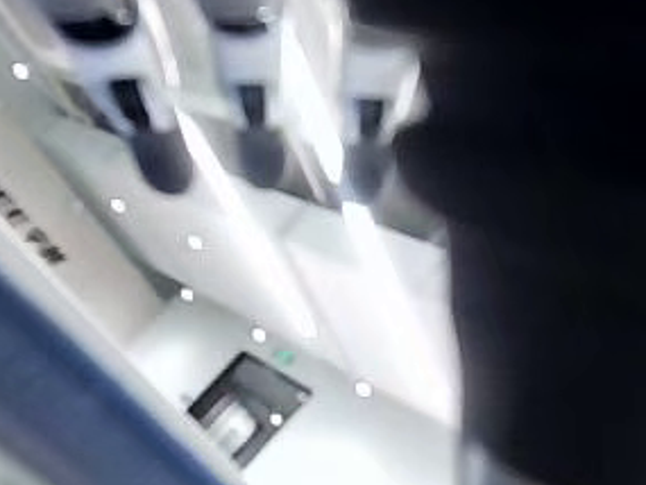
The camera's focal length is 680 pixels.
[request] Compute the depth of pixel 37,420 in camera coordinates. (Unit: cm) Roughly is fine. Number only.
[reply] 6
[request] Compute the depth of pixel 175,445 in camera coordinates. (Unit: cm) Roughly is fine. Number only.
[reply] 7
[request] Compute the depth of pixel 527,472 in camera coordinates. (Unit: cm) Roughly is fine. Number only.
[reply] 6
[request] Compute the depth of pixel 644,220 in camera coordinates. (Unit: cm) Roughly is fine. Number only.
[reply] 5
[request] Compute the depth of pixel 171,434 in camera coordinates. (Unit: cm) Roughly is fine. Number only.
[reply] 7
[request] Compute the depth of pixel 85,474 in camera coordinates. (Unit: cm) Roughly is fine. Number only.
[reply] 6
